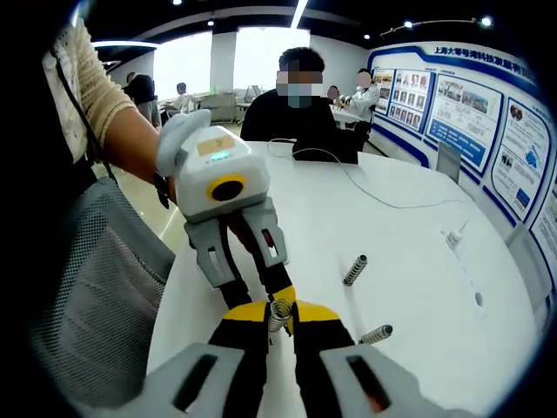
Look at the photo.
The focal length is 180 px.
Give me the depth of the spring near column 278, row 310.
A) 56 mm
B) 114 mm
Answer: B) 114 mm
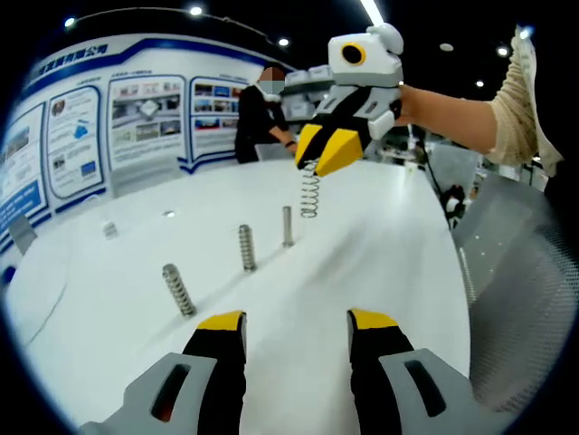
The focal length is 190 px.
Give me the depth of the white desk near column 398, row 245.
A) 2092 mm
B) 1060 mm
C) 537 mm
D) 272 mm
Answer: D) 272 mm
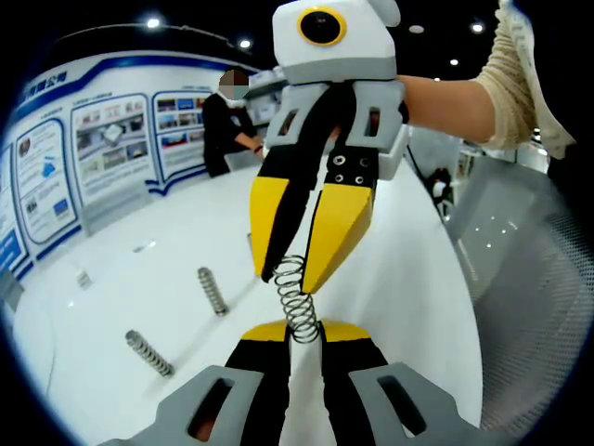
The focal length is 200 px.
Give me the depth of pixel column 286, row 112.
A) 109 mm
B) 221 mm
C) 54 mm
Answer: A) 109 mm
